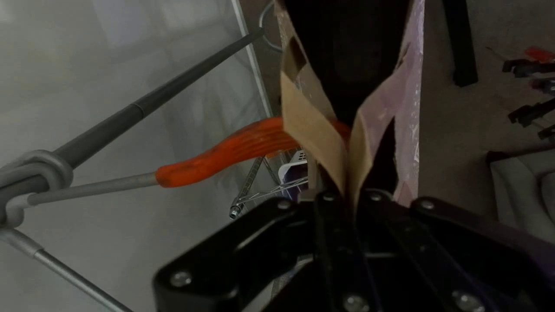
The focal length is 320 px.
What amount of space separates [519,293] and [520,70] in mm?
638

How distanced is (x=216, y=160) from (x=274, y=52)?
1429mm

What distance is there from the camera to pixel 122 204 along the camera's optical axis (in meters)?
0.612

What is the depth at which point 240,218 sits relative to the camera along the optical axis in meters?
0.114

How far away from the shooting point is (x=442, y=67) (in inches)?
55.88

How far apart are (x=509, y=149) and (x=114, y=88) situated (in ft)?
5.466

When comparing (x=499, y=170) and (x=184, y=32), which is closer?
(x=184, y=32)

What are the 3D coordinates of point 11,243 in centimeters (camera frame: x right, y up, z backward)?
(-24.8, -8.1, -29.5)

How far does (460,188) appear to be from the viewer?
1.671 meters

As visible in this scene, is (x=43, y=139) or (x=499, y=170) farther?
(x=499, y=170)

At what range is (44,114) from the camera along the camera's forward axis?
50.9cm

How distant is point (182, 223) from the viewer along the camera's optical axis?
770mm

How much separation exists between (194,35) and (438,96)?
1118 millimetres

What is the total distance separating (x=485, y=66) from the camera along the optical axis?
54.02 inches

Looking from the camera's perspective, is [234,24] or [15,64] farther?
[234,24]

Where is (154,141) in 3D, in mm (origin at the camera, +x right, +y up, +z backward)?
(-289, 36, -734)

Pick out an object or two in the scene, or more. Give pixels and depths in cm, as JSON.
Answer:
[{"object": "orange hook", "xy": [225, 149], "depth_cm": 19.7}]

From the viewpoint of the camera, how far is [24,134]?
0.477 meters
